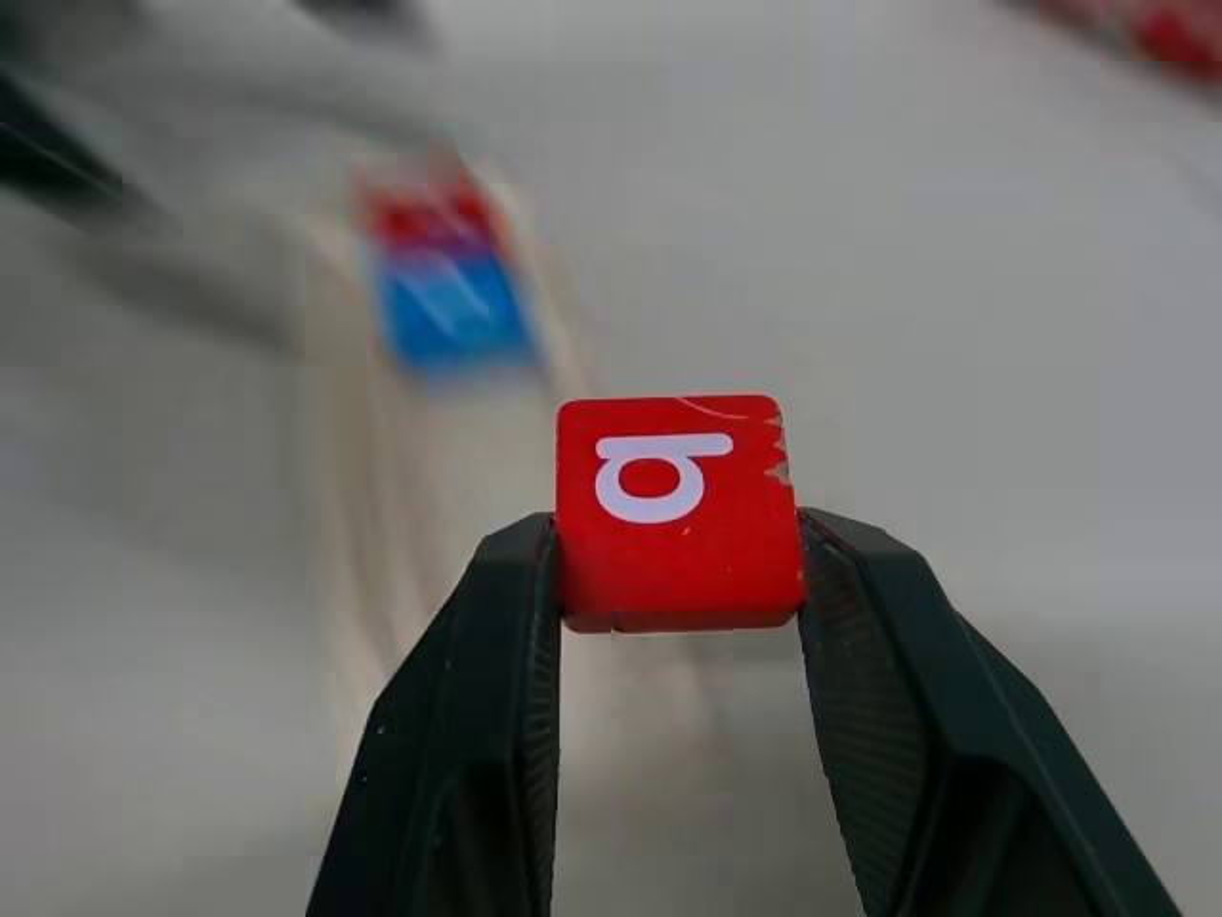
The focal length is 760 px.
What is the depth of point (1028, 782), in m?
0.06
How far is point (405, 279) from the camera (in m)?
0.18
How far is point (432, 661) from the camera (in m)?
0.07
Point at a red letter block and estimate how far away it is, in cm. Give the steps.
Position in the image: (676, 514)
Edges: (558, 518), (794, 510)
Size in the image = √((794 − 558)² + (518 − 510)²) = 236 px
Real size ≈ 2.9 cm
Depth = focal length × real size ÷ size in the image = 760 × 2.9 ÷ 236 = 9.3 cm
